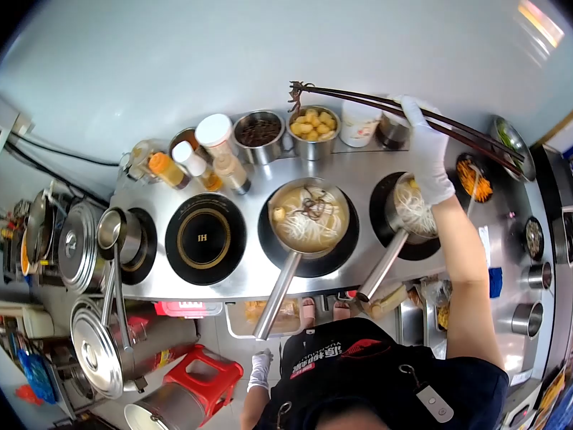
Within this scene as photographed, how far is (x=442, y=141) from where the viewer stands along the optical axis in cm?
22.6

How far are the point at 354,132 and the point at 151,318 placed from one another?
126.3 cm

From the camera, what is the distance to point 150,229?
66.1 centimetres

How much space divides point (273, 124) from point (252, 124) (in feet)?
0.217

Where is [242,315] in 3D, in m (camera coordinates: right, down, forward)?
(-0.218, 0.482, 0.970)

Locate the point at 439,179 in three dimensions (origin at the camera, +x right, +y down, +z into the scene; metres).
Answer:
(0.211, -0.052, 0.249)

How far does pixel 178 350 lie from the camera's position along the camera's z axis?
3.115ft

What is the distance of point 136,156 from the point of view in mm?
629

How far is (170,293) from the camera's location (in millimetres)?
835

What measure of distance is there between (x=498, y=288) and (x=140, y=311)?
167.8 centimetres

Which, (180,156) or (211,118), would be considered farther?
(211,118)

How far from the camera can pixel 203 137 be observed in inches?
23.64

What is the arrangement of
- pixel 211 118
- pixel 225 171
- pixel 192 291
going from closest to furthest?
pixel 225 171 → pixel 211 118 → pixel 192 291

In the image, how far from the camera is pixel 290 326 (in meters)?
0.861

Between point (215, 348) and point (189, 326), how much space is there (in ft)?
0.829

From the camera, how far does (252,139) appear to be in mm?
647

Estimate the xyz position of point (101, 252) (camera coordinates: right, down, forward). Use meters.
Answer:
(-0.673, 0.121, 0.580)

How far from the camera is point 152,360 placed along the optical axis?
0.719 meters

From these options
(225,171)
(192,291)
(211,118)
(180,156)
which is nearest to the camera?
(180,156)

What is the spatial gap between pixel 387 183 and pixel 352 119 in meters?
0.233

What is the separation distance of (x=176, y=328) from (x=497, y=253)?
156.3 cm
